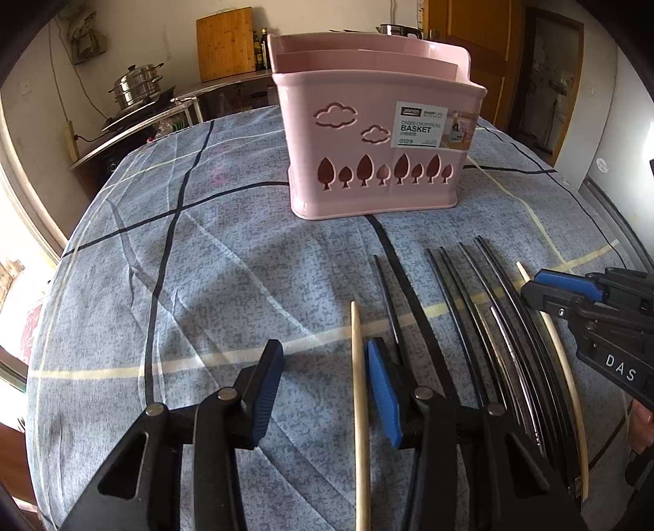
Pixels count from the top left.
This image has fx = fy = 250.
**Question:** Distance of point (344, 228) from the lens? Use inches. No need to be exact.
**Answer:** 7

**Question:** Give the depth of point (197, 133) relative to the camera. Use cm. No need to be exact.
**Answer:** 34

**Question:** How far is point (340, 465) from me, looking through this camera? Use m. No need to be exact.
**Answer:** 0.09

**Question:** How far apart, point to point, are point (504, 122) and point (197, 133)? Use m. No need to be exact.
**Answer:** 1.90

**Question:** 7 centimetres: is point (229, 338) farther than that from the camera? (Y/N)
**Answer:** Y

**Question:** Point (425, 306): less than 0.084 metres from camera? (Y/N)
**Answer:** N

